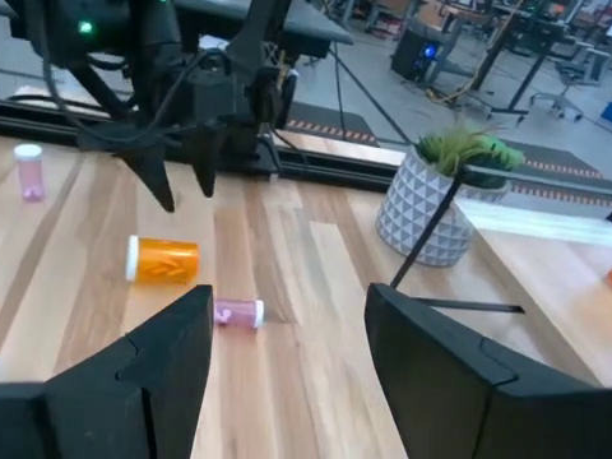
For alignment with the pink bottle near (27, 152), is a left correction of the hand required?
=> Yes
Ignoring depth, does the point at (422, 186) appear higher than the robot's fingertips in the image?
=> Yes
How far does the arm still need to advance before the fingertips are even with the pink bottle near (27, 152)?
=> 358 mm
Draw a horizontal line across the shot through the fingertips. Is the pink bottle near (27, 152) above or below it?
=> Above
